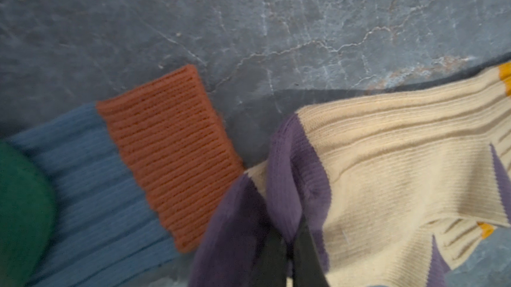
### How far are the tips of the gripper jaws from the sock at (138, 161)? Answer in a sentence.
The gap from the gripper tips to the sock at (138, 161) is around 7.1 centimeters.

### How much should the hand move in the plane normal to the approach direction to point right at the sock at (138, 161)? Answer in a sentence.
To center the sock at (138, 161) on the tool axis, the gripper moves 6.3 centimeters to the left and 3.2 centimeters up.

